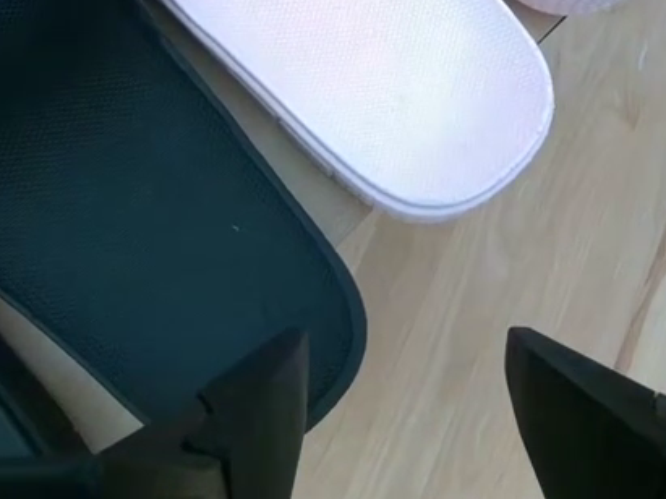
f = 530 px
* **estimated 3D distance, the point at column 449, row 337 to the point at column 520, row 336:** 9.5in
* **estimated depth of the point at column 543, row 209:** 13.6in
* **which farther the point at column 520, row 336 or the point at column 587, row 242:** The point at column 587, row 242
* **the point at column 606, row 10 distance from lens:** 14.1in
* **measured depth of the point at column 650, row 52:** 14.1in
